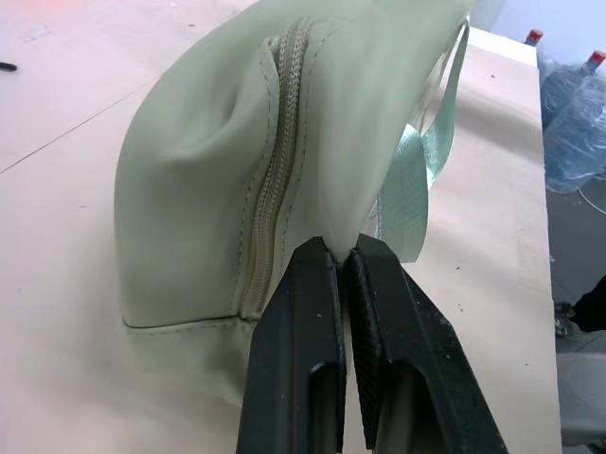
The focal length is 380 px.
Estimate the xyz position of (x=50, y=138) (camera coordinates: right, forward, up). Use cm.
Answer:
(-19.0, 27.1, 6.5)

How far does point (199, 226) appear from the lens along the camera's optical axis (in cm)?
10.7

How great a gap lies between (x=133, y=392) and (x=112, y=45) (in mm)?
348

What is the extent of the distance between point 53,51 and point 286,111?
0.368 meters

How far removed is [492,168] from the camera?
35.7cm

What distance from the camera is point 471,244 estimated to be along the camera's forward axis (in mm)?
280

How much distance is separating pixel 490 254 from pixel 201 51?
25.1 centimetres

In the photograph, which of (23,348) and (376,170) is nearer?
(376,170)

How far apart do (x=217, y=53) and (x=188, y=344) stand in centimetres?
9.4

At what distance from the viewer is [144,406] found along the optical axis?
16.5 centimetres

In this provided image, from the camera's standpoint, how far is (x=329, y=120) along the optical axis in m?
0.087

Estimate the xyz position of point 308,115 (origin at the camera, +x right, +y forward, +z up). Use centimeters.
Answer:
(0.0, 9.2, 2.7)

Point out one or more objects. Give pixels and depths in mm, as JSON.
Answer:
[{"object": "zipper", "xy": [270, 189], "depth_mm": 103}]

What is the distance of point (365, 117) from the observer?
0.274 feet

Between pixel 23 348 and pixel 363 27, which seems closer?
pixel 363 27

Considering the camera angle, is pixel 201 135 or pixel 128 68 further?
pixel 128 68

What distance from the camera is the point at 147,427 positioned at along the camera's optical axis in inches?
6.29

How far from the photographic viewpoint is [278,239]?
108mm
